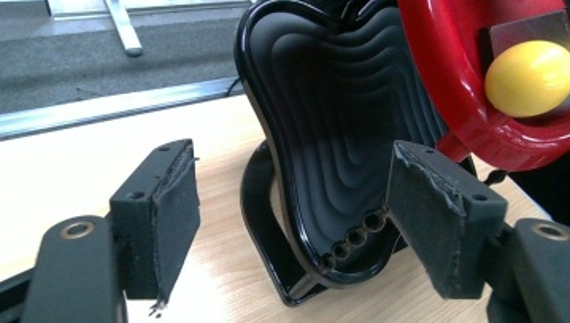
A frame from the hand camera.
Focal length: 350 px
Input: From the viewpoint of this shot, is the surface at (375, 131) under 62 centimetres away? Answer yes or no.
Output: yes
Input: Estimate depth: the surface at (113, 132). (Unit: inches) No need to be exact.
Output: around 18 inches
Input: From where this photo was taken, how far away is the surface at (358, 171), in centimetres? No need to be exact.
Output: around 38 centimetres
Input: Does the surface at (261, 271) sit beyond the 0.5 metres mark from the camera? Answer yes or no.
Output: no
